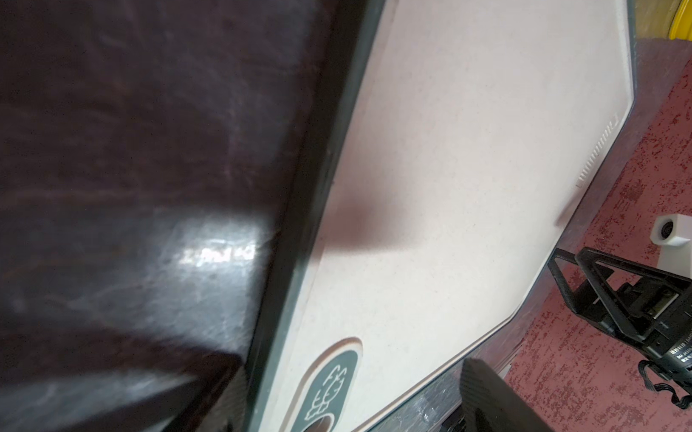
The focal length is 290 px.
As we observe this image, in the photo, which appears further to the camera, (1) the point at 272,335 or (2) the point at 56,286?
(1) the point at 272,335

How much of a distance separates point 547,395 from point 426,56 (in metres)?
0.867

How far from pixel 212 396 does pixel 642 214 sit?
79.1cm

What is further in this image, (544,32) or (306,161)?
(544,32)

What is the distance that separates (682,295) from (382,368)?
292mm

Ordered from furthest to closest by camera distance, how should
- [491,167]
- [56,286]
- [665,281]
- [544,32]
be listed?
1. [665,281]
2. [491,167]
3. [544,32]
4. [56,286]

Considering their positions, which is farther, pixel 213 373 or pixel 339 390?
pixel 339 390

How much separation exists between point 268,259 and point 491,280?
201mm

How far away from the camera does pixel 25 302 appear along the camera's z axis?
5.4cm

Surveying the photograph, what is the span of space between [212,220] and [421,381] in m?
0.198

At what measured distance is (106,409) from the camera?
0.074 meters

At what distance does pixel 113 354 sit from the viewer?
0.225ft

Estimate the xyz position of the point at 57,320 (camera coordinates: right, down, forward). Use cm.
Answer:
(-5.7, 1.9, 5.9)

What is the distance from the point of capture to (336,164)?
78mm

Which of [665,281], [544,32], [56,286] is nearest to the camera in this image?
[56,286]

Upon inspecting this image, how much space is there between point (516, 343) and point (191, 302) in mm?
729

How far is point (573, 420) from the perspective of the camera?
2.075 ft

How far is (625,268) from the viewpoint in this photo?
267 millimetres

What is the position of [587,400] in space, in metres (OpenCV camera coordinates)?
(0.533, 0.382, 0.616)

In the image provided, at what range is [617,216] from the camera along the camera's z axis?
1.896 ft

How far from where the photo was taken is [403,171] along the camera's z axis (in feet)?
0.304

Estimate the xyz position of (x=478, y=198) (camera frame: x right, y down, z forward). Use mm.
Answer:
(61, -8, 131)

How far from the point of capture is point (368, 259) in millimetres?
103
